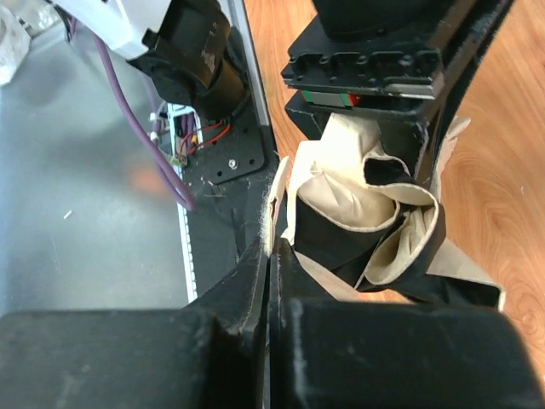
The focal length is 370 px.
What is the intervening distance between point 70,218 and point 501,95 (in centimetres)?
52.1

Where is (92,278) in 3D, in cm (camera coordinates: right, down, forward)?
(-22.4, 9.1, 44.9)

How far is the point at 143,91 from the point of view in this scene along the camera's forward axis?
49.9 cm

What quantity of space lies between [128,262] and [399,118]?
376mm

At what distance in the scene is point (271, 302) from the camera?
0.084 meters

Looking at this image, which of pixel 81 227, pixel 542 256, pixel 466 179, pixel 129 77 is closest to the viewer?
pixel 542 256

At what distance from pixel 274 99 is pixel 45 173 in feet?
1.204

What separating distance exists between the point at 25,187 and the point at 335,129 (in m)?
0.549

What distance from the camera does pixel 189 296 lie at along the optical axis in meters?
0.392

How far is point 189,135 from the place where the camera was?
447 mm

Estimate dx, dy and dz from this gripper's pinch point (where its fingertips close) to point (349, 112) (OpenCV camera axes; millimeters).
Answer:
(43, -60, 20)

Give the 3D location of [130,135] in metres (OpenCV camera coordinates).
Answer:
(-0.191, -0.092, 0.486)

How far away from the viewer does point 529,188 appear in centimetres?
30.2

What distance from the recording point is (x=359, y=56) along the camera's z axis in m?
0.154

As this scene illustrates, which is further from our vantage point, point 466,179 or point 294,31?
point 294,31

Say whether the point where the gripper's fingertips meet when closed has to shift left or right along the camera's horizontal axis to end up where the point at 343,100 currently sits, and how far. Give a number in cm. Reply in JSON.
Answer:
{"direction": "right", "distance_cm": 4.0}

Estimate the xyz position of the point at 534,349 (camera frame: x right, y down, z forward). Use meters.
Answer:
(0.198, 0.110, 0.276)

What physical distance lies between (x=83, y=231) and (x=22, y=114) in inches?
10.95

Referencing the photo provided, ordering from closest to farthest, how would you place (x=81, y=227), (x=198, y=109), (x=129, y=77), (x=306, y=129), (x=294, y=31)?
(x=306, y=129), (x=198, y=109), (x=294, y=31), (x=81, y=227), (x=129, y=77)

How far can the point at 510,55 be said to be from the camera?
333mm

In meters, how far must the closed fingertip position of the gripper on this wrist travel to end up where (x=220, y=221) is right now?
0.255

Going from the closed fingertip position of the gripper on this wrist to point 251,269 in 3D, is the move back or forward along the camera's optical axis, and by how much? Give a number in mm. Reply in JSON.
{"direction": "back", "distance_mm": 44}

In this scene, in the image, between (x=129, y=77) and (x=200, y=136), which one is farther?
(x=129, y=77)

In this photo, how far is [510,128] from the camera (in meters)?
0.318

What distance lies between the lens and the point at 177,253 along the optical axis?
41.0cm

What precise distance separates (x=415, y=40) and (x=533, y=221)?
0.760ft

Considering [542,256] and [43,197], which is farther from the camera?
[43,197]
